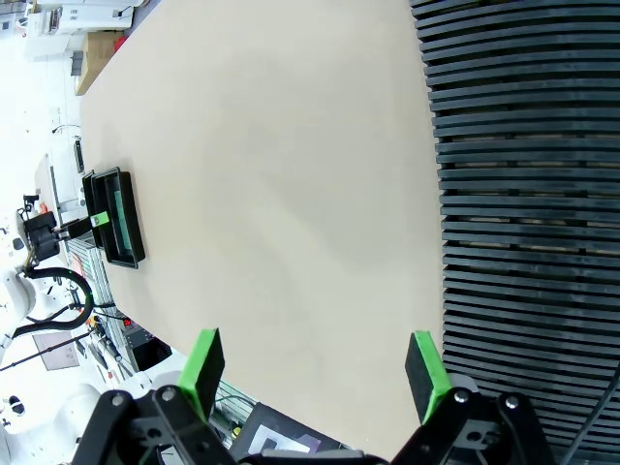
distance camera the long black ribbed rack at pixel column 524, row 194 about 16.9 cm
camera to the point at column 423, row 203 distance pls about 23.2 cm
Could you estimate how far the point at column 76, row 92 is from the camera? about 245.0 cm
